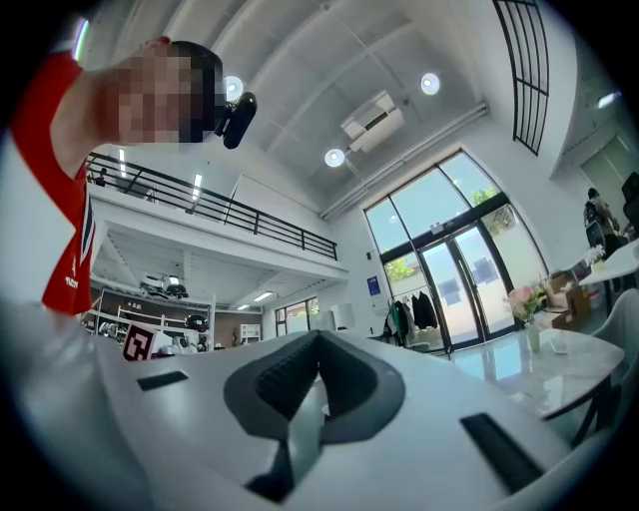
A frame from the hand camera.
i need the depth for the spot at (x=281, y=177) About 450.0cm.
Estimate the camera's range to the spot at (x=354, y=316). About 375.1cm.
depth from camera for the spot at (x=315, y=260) About 356.5cm.
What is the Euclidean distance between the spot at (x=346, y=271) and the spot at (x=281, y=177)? About 368.9cm.
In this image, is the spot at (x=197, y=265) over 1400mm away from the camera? Yes.
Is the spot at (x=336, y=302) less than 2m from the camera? No.
